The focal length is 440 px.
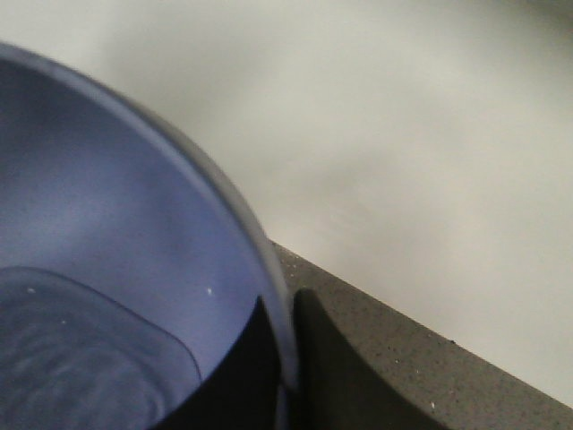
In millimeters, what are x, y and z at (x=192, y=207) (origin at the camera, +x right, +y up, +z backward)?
(-31, -1, -138)

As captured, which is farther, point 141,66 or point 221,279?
point 141,66

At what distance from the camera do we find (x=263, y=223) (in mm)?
386

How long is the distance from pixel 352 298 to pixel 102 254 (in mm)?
274

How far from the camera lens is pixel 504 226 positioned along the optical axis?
285mm

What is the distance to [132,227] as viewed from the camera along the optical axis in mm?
147

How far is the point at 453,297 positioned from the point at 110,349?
0.922ft

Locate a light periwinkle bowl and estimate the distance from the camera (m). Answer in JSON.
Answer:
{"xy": [107, 225], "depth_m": 0.148}

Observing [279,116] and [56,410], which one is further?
[279,116]

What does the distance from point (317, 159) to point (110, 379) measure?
199mm

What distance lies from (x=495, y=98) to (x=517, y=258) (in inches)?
4.70

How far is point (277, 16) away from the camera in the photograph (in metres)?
0.256

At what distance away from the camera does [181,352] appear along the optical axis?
0.493 feet

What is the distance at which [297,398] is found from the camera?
0.317 ft

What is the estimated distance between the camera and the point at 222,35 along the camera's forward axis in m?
0.276

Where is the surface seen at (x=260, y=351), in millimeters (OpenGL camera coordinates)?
(-6, -28, -84)

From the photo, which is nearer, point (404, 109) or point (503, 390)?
point (404, 109)

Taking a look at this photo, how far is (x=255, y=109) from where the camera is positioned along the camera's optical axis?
0.300 meters
